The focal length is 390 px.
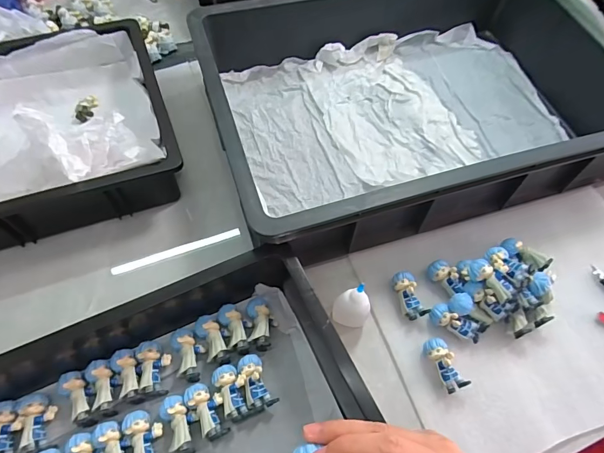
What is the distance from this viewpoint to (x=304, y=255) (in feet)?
1.710

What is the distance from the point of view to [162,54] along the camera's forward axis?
724mm

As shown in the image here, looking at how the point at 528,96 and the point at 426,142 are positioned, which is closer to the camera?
the point at 426,142

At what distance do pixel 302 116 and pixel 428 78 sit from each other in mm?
247

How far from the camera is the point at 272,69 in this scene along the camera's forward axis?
704mm

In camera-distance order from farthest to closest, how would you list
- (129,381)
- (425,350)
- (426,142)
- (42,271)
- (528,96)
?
(528,96), (426,142), (42,271), (425,350), (129,381)

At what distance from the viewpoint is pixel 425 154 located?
630 mm

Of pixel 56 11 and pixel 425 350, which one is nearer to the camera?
pixel 425 350

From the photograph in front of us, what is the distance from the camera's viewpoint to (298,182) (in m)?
0.598

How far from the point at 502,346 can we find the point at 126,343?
0.456 metres

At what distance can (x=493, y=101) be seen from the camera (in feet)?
2.316

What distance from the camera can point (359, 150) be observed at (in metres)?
0.629

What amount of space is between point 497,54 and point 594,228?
0.380 meters

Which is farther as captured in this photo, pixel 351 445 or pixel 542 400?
pixel 542 400

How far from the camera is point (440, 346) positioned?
45.5cm

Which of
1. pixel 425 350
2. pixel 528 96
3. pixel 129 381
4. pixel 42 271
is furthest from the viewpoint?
pixel 528 96

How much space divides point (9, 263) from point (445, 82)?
738 mm

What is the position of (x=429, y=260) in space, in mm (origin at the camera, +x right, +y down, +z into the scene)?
(179, 49, 545)

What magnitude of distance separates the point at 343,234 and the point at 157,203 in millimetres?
268

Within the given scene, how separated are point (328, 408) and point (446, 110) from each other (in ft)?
1.697

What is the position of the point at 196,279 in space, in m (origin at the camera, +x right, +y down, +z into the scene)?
(-0.117, 0.061, 0.433)

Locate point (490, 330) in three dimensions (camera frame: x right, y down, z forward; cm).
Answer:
(23.5, 13.0, 48.0)

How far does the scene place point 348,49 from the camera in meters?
0.714
